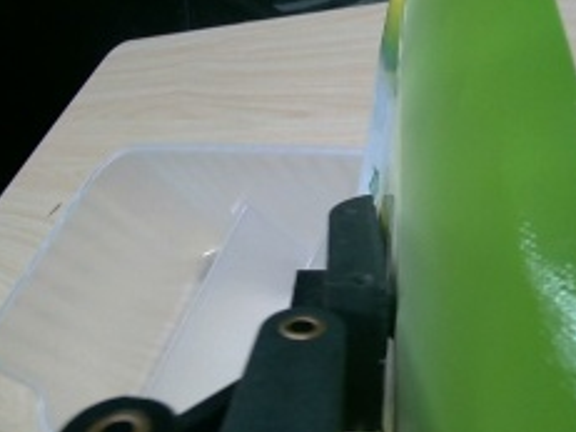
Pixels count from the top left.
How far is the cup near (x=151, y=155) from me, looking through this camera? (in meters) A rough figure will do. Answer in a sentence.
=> I don't see the cup anywhere in the frame.
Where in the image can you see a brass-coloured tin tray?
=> I can't spot any brass-coloured tin tray.
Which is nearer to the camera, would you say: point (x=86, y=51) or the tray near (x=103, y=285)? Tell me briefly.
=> The tray near (x=103, y=285).
